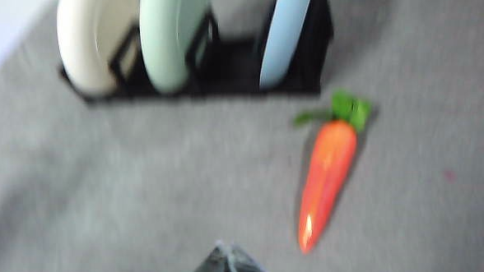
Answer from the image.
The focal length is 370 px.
<question>Determine how far the end effector tips are from the carrot at 334,146. Measure in millimetres.</question>
<answer>272mm</answer>
<question>What's the approach distance from the fingertips to the plate at 292,2? Measure in millimetres.</question>
<answer>272mm</answer>
<question>Gripper-to-plate at 292,2 alignment offset, please. Measure in millimetres.</question>
<answer>Right 62mm and up 104mm</answer>
